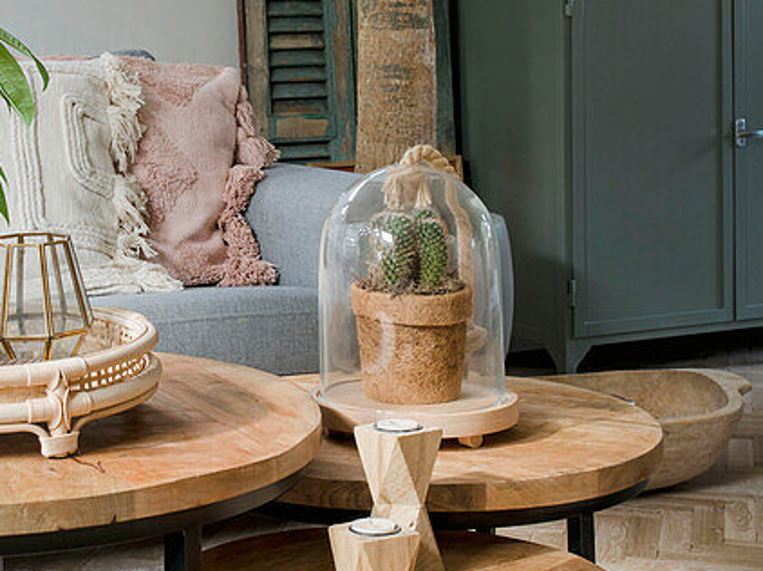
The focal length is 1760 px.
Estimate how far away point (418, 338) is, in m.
1.983
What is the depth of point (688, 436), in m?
3.568
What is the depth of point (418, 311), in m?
2.000
